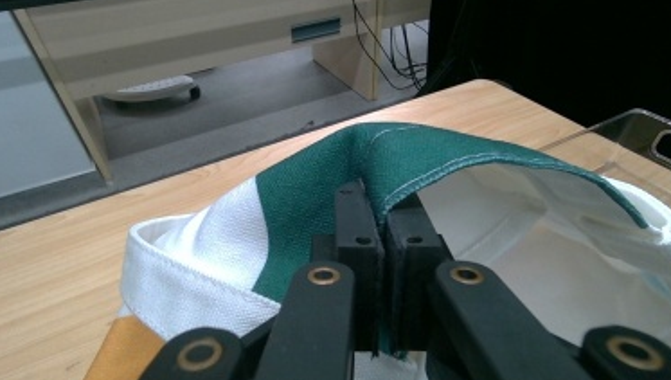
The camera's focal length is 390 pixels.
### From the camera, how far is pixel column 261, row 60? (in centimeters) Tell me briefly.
In camera coordinates, pixel column 261, row 60 has a depth of 223.8 cm.

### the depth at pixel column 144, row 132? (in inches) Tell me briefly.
Relative to the camera, pixel column 144, row 132 sits at a depth of 66.8 in.

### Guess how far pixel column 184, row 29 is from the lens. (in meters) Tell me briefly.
Pixel column 184, row 29 lies at roughly 1.305 m from the camera.

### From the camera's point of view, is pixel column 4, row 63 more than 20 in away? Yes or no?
Yes

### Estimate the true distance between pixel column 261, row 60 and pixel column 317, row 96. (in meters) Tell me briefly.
The real-world distance between pixel column 261, row 60 and pixel column 317, row 96 is approximately 0.546 m.

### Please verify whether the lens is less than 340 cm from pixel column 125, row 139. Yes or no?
Yes

